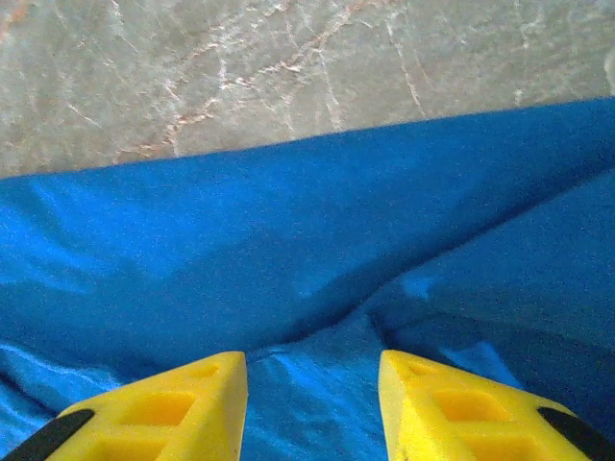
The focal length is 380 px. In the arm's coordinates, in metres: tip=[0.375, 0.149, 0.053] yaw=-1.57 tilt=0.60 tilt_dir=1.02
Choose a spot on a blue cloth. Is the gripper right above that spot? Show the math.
Blue cloth: pixel (449, 240)
Going straight down, the gripper lands at: (342, 342)
Error right in the picture ≈ 0.026 m
Error up in the picture ≈ 0.030 m
Picture right, in the arm's axes = (cos(yaw), sin(yaw)) = (cos(-1.57), sin(-1.57)) = (0.001, -1.000)
Picture up, in the arm's axes = (-sin(yaw), cos(yaw)) = (1.000, 0.001)
Move = error right × picture right + error up × picture up = 0.026 × (0.001, -1.000) + 0.030 × (1.000, 0.001) = (0.030, -0.026) m
Goal = tip + move = (0.375, 0.149) + (0.030, -0.026) = (0.405, 0.123) m
Length of the move = √(0.030² + (-0.026)²) = 0.040 m
Lined up (within 0.02 m)? 0.040 ≥ 0.02, so no
